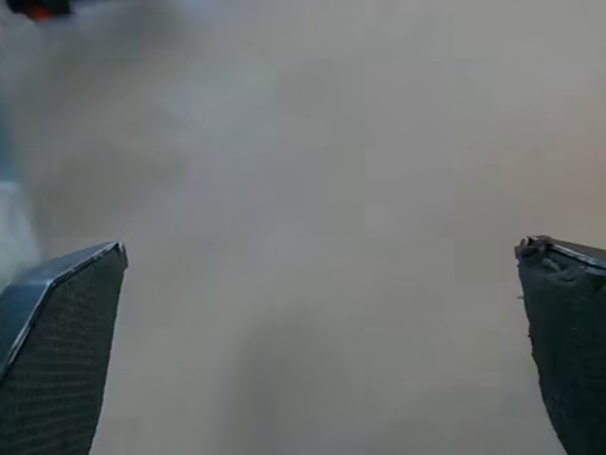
the point at (55, 273) z-depth - 2.9 in
straight-line distance the point at (87, 346) to the point at (55, 273) - 0.5 in
estimated depth of the point at (242, 349) - 5.2 in
3D distance between the point at (592, 452) and the point at (242, 349) - 3.0 in
front-most of the point at (277, 403), the point at (547, 403) - the point at (547, 403)
d(the point at (547, 403), the point at (76, 409)) - 2.8 in
